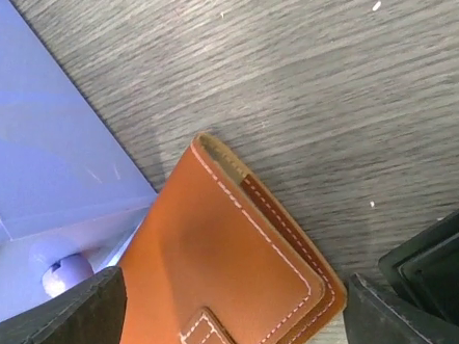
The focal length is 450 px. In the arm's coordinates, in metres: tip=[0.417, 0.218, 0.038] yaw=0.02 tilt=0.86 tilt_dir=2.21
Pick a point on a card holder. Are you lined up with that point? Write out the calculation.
Card holder: pixel (235, 288)
Spot straight below the gripper: (233, 282)
Error right in the image ≈ 0.001 m
Error up in the image ≈ -0.002 m
Image right, in the arm's axes = (cos(yaw), sin(yaw)) = (cos(0.02), sin(0.02)) = (1.000, 0.020)
Image up, in the arm's axes = (-sin(yaw), cos(yaw)) = (-0.020, 1.000)
Move = error right × image right + error up × image up = 0.001 × (1.000, 0.020) + (-0.002) × (-0.020, 1.000) = (0.001, -0.002) m
New position = tip + move = (0.417, 0.218) + (0.001, -0.002) = (0.418, 0.216) m
Length of the move = √(0.001² + (-0.002)²) = 0.002 m
Lined up (within 0.02 m)? 0.002 < 0.02, so yes
